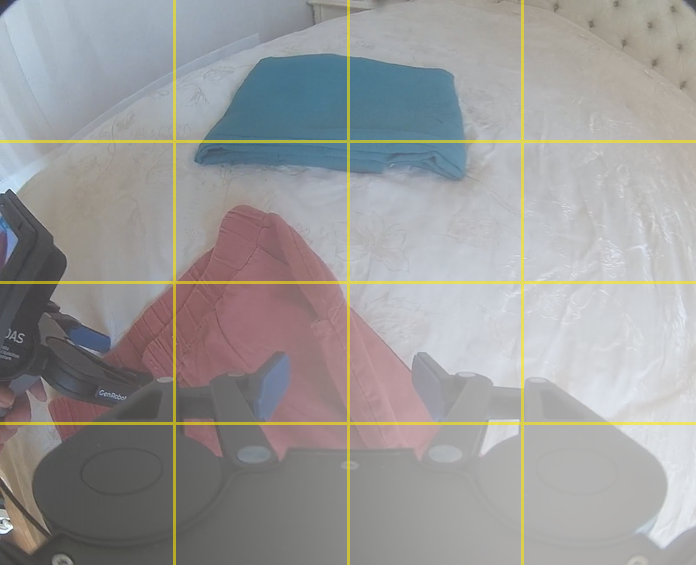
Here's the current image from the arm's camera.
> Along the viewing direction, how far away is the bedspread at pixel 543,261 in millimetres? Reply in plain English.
It's 281 millimeters away.
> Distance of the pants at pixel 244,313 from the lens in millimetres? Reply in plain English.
Around 232 millimeters.
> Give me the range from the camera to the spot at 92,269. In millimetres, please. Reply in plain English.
It's about 264 millimeters away.
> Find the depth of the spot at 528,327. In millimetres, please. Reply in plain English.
249 millimeters or so.
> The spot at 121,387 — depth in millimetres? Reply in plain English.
Approximately 166 millimeters.
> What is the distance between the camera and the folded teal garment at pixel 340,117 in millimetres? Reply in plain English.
Close to 352 millimeters.
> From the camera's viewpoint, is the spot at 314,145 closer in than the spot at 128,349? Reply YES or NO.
NO.
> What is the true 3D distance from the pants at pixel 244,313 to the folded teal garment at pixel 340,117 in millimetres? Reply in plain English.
approx 263 millimeters
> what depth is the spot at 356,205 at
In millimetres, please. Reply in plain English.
313 millimeters.
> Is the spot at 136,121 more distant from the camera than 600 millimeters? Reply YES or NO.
NO.
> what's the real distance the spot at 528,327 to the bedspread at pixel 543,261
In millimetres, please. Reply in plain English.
Approximately 78 millimeters.
